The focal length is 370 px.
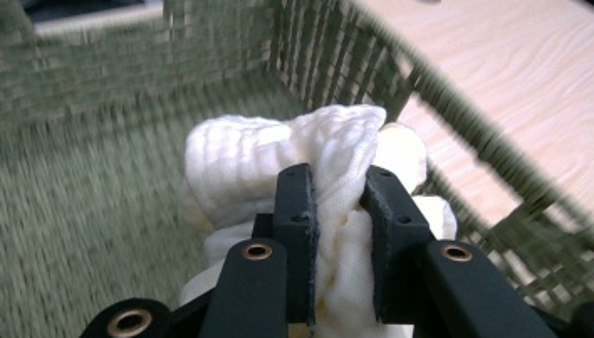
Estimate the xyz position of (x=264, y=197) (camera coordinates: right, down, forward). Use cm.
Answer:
(-1.1, 1.0, 12.9)

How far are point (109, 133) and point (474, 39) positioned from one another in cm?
41.8

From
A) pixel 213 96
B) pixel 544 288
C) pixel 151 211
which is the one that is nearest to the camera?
pixel 544 288

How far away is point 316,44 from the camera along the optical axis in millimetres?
265

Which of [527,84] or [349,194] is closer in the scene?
[349,194]

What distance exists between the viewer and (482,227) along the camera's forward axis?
0.191 meters

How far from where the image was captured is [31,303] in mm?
202

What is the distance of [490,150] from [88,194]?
244mm

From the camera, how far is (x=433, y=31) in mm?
440

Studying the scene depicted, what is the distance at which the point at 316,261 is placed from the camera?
0.086 m

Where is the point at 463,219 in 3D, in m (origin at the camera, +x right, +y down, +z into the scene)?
(0.093, 0.028, 0.200)

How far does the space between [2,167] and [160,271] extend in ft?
0.439

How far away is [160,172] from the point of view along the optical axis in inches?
10.31

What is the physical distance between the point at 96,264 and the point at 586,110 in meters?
0.488

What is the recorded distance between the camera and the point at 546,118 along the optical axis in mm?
374

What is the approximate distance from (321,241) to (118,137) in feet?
0.771

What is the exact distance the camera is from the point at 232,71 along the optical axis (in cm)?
32.4

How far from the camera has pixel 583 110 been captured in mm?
392

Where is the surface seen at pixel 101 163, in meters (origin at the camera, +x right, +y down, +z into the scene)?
(-0.139, -0.003, 0.260)

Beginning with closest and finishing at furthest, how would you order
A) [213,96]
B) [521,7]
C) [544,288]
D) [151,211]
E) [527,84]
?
[544,288], [151,211], [213,96], [527,84], [521,7]

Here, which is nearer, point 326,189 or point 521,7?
point 326,189

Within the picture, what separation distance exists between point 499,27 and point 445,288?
517 millimetres

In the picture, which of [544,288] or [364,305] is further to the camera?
[544,288]
